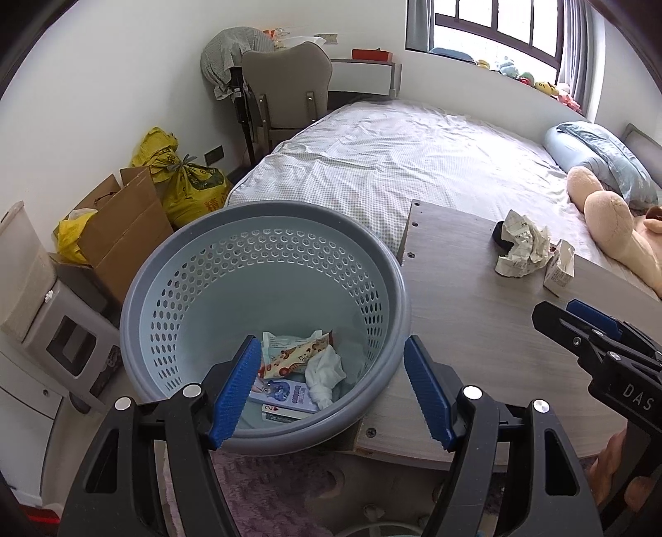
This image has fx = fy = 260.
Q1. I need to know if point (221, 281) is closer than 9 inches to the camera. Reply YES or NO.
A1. NO

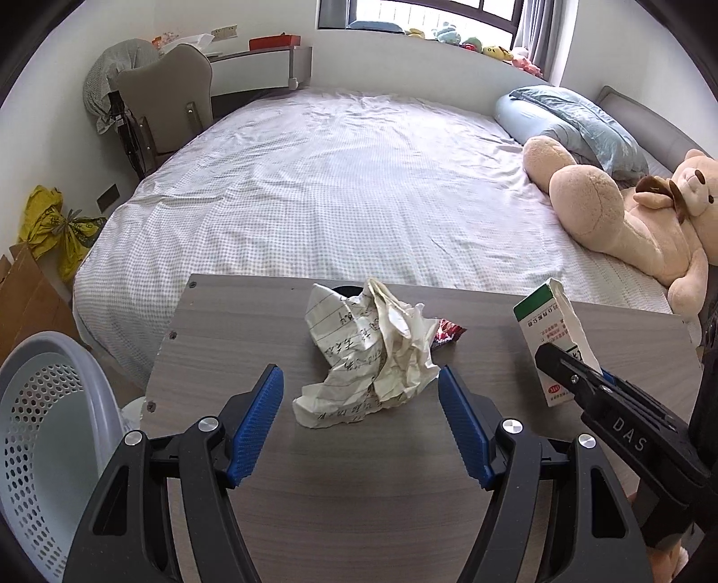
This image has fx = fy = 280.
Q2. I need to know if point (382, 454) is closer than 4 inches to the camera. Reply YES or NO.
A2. NO

